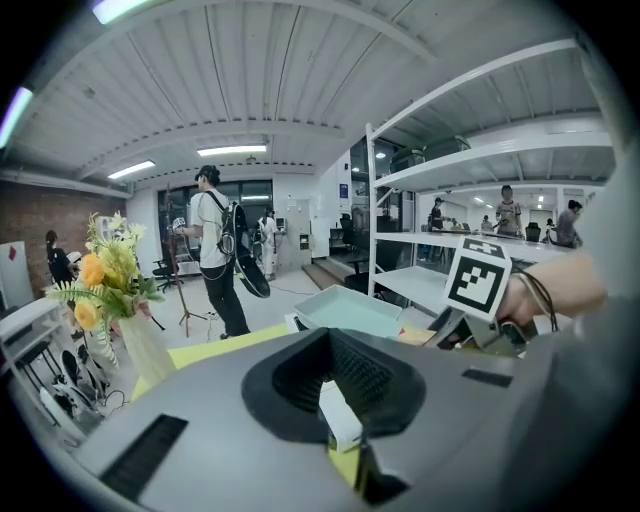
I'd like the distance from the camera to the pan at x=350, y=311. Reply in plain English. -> The range from the camera to the pan at x=350, y=311 is 36.5 centimeters.
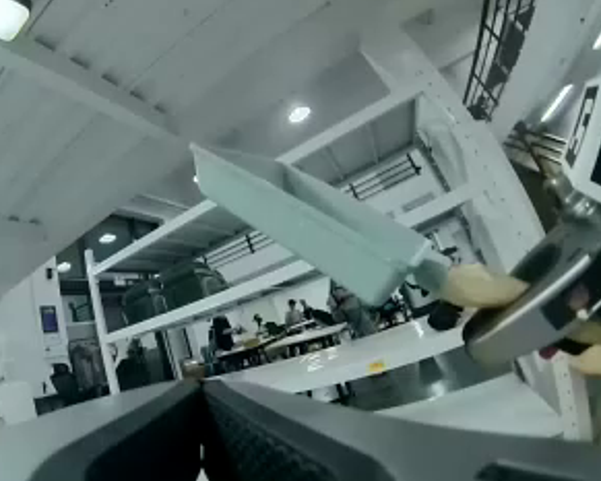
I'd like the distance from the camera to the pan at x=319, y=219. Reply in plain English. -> The range from the camera to the pan at x=319, y=219 is 20.4 centimeters.
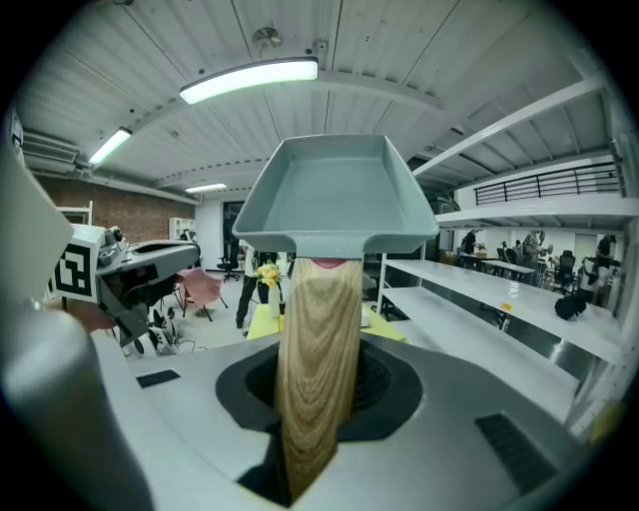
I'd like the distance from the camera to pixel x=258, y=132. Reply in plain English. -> The range from the camera to pixel x=258, y=132 is 182.4 centimeters.
